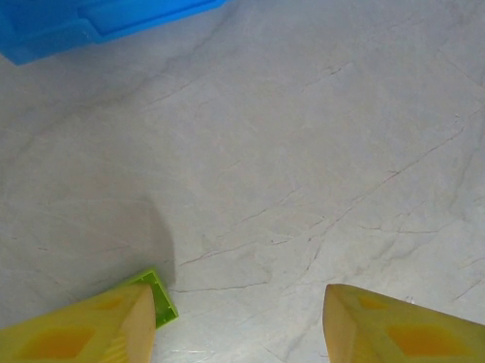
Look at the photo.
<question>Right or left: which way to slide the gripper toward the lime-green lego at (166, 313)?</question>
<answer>Left for the lime-green lego at (166, 313).</answer>
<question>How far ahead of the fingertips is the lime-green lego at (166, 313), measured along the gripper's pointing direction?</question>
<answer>It's 8.7 cm.</answer>
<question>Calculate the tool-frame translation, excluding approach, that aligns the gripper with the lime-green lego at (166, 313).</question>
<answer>You'd move 3.9 cm left and 9.8 cm down.</answer>
